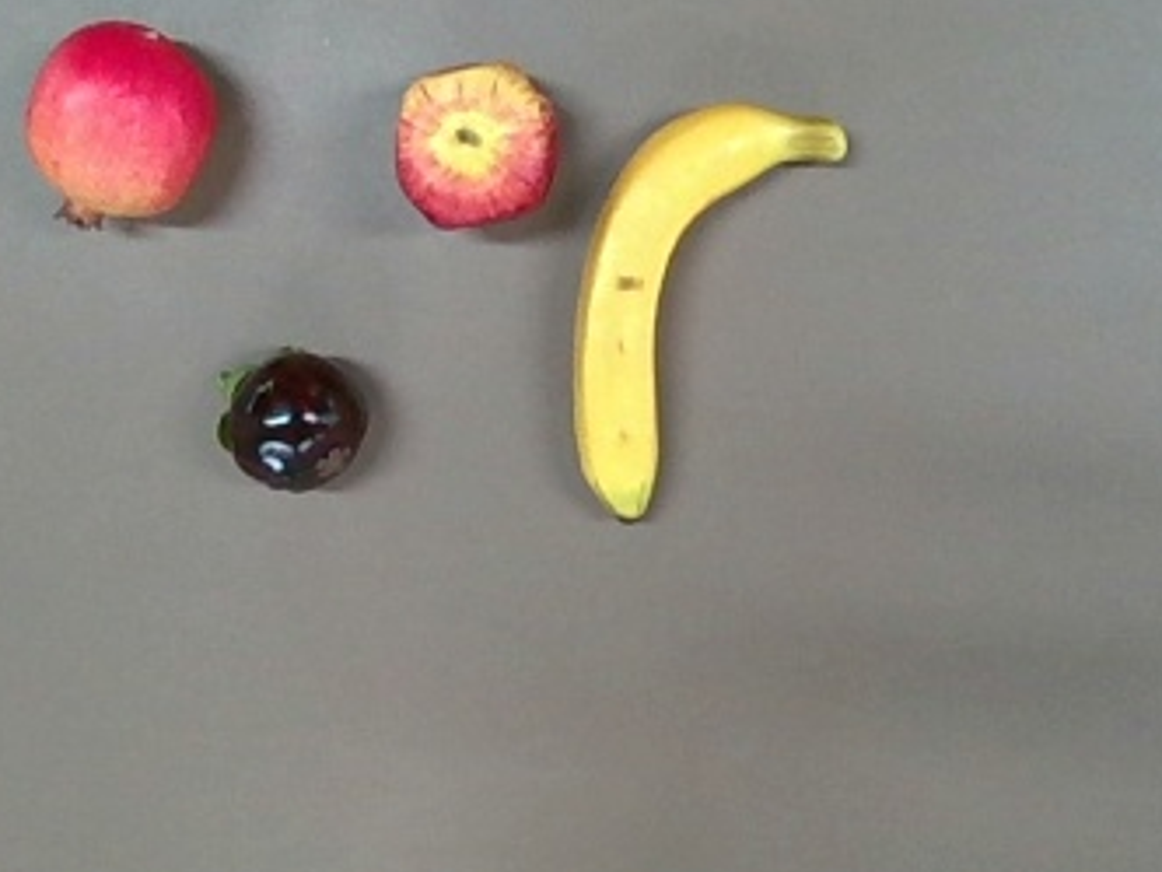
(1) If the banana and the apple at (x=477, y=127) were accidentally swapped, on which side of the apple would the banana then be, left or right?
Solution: left
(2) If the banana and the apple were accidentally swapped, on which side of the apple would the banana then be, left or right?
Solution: left
